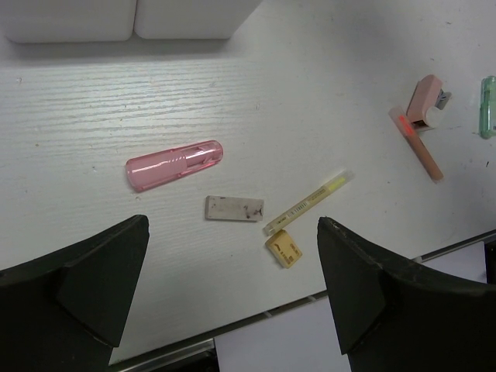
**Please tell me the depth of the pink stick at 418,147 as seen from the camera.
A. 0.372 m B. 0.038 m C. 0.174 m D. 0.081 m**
A.

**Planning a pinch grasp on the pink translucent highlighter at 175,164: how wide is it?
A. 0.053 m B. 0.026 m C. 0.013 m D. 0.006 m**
B.

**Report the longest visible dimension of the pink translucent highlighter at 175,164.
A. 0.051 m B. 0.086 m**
B.

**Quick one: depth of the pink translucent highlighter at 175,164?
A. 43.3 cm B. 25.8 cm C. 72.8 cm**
B.

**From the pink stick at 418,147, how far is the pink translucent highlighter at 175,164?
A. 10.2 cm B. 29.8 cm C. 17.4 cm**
B.

